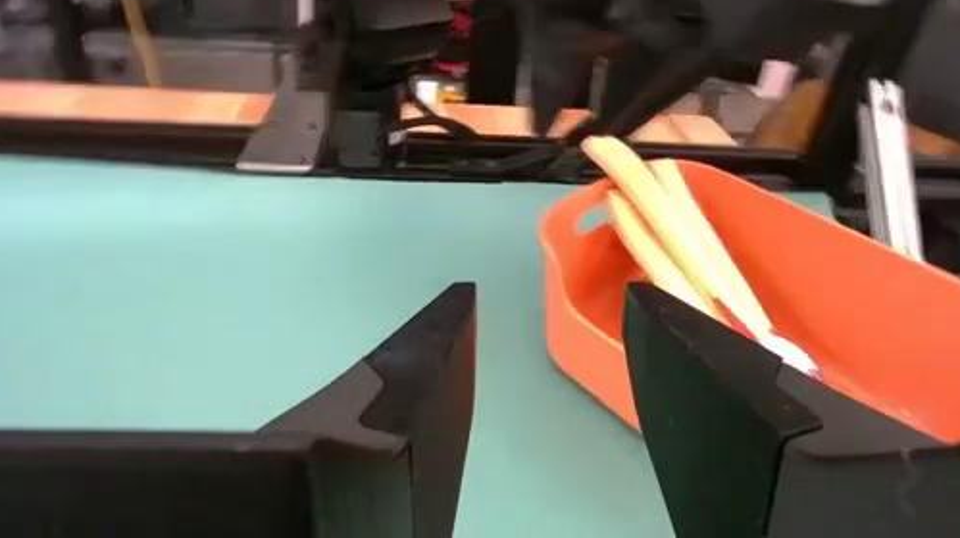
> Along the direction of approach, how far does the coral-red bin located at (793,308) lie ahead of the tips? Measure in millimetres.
208 millimetres along the approach axis.
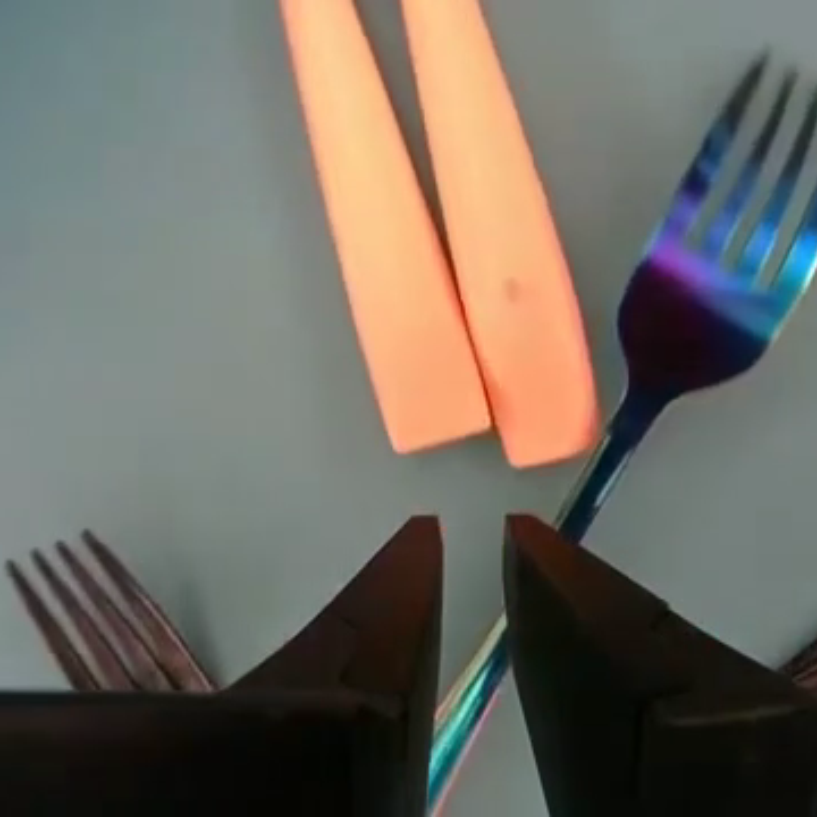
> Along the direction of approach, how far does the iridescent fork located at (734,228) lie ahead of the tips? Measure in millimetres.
37 millimetres along the approach axis.
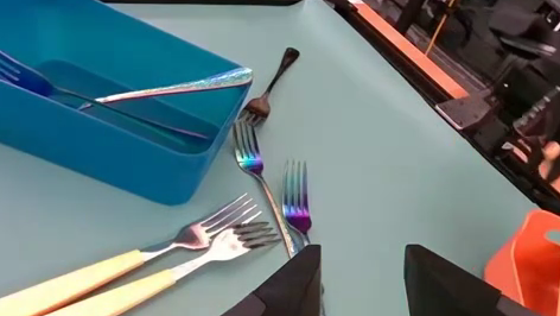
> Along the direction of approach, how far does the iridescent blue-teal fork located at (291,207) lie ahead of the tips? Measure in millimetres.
217 millimetres along the approach axis.
